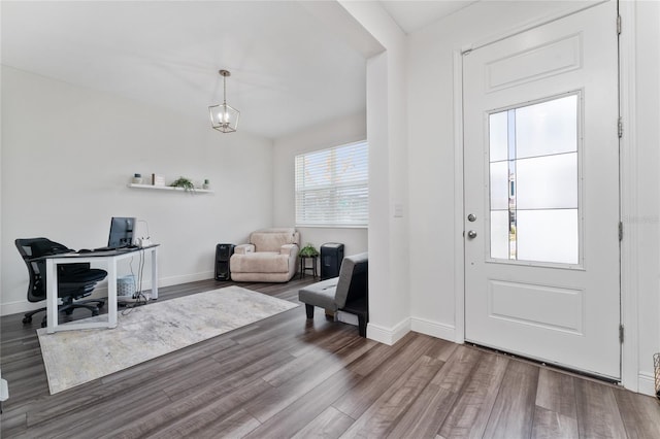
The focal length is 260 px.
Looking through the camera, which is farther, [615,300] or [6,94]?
[6,94]

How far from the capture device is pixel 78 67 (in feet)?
10.4

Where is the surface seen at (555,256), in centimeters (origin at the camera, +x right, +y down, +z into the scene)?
(161, 26, 189)

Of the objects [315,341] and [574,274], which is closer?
[574,274]

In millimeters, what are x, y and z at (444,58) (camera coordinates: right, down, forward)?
(1009, -1416, 2322)

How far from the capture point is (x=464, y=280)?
2.25 m

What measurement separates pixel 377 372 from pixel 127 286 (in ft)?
11.8

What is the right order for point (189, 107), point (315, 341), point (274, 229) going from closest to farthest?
point (315, 341) < point (189, 107) < point (274, 229)

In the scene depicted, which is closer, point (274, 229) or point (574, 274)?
point (574, 274)

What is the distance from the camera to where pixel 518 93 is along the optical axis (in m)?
2.00

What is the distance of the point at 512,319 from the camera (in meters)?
2.04

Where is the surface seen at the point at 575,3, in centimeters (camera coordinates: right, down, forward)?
(166, -146, 179)

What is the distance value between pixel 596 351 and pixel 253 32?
12.3 ft

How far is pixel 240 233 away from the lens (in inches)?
218

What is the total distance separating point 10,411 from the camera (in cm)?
151

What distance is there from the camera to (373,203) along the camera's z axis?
2.37 m

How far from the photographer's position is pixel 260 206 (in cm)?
591

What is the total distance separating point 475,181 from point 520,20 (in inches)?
48.2

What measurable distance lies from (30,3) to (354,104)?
3.61 m

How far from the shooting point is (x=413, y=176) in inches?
99.2

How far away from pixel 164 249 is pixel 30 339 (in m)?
2.06

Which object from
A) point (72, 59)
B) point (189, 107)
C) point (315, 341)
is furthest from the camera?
point (189, 107)

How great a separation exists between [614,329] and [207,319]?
11.1ft
